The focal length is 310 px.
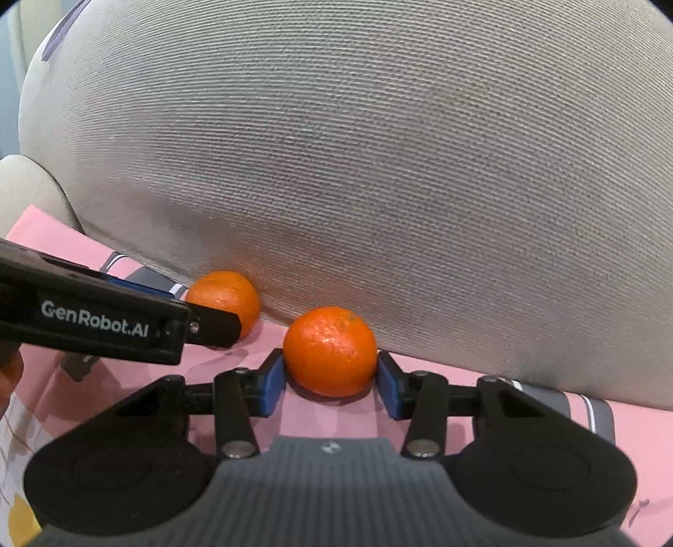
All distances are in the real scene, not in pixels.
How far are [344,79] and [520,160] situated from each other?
77mm

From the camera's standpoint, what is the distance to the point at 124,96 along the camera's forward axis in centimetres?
14.7

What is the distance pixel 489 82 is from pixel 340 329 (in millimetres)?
116

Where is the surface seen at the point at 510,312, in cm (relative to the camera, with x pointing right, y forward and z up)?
(8.4, 13.0, -1.0)

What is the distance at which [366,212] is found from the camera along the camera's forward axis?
133 millimetres

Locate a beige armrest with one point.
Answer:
[25,193]

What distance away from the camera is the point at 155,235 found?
0.189 metres

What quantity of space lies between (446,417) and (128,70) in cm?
24.1

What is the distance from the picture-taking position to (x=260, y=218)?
15.4cm

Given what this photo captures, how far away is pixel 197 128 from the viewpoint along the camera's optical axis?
0.141 m

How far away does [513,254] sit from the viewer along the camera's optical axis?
11.8 cm

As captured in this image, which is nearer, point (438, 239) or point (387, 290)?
point (438, 239)

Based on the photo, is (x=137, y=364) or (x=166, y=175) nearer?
(x=137, y=364)

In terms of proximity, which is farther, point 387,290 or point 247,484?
point 387,290

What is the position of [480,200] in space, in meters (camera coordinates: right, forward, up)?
(0.061, 0.113, 0.035)

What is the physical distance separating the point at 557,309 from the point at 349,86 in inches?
5.23

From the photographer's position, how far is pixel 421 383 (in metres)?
0.100

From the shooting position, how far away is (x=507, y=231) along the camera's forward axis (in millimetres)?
114
